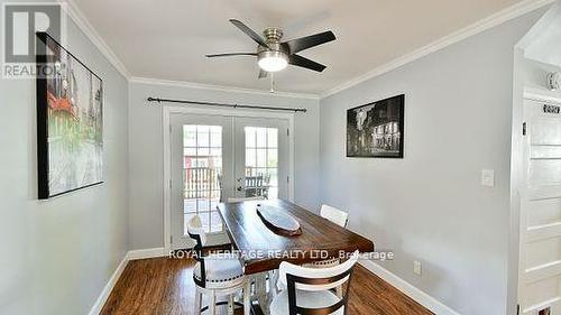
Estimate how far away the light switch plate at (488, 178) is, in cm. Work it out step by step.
Opposite edges: (487, 169), (487, 186)
Physical size ≈ 12.8 cm
Apparent size = 186 - 169 = 17 px
Focal length ≈ 270 px
Depth = focal length * physical size / apparent size = 270 * 12.8 / 17 = 203.3 cm
